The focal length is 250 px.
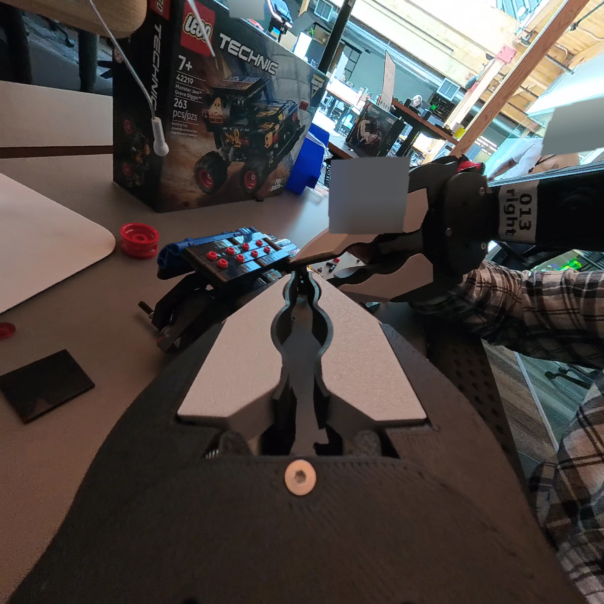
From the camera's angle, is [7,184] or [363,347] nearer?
[363,347]

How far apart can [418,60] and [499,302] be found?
6295mm

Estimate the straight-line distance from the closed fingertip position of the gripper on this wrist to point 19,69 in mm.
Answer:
993

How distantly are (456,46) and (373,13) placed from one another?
157.1 centimetres

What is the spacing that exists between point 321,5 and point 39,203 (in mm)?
6504

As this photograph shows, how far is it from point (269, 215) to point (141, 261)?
0.750 ft

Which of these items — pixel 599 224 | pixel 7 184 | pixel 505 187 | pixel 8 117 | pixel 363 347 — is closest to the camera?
pixel 363 347

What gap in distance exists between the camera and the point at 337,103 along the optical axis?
185.12 inches

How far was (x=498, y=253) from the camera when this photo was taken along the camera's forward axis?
185.2 centimetres

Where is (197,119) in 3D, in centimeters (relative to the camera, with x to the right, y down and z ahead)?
(-10.6, -18.5, 25.7)

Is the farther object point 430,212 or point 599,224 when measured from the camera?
point 430,212

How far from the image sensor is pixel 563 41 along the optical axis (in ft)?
12.37

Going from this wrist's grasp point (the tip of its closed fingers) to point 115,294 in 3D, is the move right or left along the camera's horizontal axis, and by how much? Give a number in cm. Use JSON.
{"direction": "left", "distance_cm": 15.0}

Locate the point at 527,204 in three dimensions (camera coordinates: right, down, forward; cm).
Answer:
(14.5, -6.2, 16.2)

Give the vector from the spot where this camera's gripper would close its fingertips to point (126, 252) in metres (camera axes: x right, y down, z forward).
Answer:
(-0.162, -0.030, 0.082)

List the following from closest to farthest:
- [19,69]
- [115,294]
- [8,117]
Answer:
[115,294], [8,117], [19,69]

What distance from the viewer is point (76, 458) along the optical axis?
0.13m

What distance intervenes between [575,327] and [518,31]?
600.6cm

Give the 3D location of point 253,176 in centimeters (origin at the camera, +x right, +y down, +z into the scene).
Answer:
(-7.4, -19.1, 38.7)

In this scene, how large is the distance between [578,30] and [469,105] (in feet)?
4.71

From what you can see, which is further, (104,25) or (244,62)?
(244,62)

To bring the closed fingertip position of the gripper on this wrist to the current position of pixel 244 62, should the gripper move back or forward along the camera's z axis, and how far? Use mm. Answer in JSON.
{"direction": "forward", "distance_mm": 105}

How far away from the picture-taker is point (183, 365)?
0.257 ft

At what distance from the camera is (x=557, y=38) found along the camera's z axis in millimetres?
2522

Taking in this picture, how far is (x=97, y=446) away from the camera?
0.458ft

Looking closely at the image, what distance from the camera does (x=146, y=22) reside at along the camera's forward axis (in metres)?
0.20

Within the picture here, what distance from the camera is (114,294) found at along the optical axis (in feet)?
0.67
